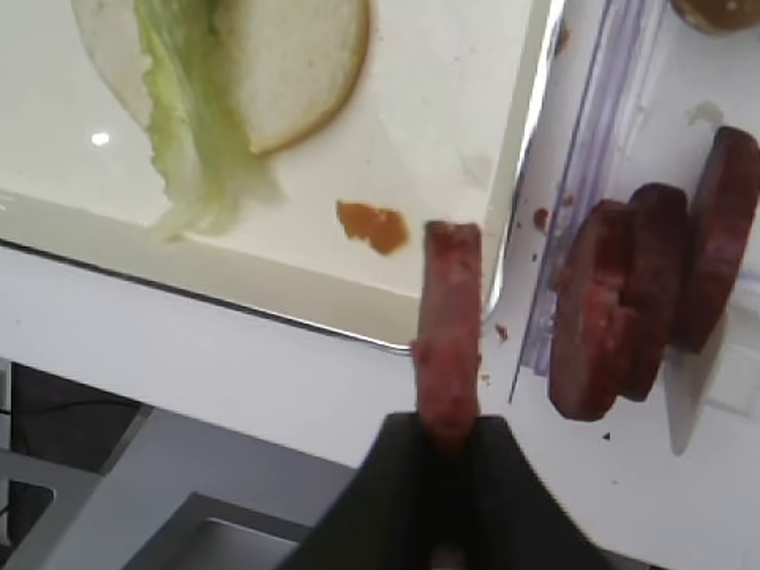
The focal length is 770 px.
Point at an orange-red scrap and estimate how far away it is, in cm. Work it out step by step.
Pixel: (368, 225)
Endpoints: (339, 222), (408, 235)
Apparent span = √((408 − 339)² + (235 − 222)²) = 70 px
Physical span ≈ 2.3 cm
Depth = focal length × physical span / apparent span = 770 × 2.3 / 70 = 25.3 cm
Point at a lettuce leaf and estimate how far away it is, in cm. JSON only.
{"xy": [176, 52], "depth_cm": 21.3}
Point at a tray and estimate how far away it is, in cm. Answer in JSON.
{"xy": [528, 100], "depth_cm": 23.3}
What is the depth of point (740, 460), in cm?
25.0
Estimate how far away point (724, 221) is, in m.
0.181
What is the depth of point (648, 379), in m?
0.195
